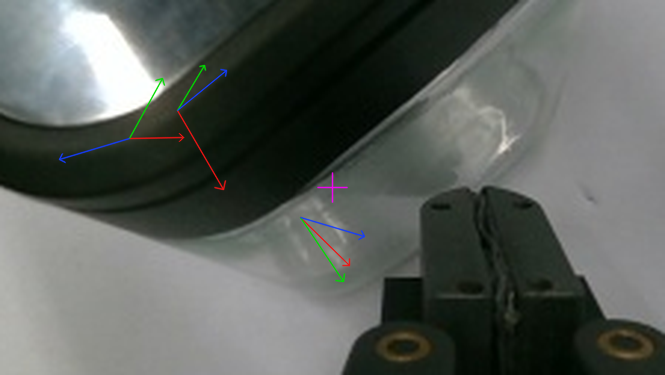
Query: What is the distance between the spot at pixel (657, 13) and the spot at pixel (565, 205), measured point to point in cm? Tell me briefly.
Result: Just about 4.8cm.
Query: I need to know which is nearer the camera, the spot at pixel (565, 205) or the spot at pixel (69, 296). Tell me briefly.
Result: It's the spot at pixel (565, 205).
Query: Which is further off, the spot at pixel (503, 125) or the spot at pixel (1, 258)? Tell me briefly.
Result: The spot at pixel (1, 258) sits farther back.
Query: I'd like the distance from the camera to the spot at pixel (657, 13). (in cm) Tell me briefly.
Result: 13.2cm, roughly.
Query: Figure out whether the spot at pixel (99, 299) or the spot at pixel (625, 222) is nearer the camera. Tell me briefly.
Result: The spot at pixel (625, 222), I think.
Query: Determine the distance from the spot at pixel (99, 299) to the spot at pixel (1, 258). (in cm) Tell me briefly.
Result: Close to 2.6cm.
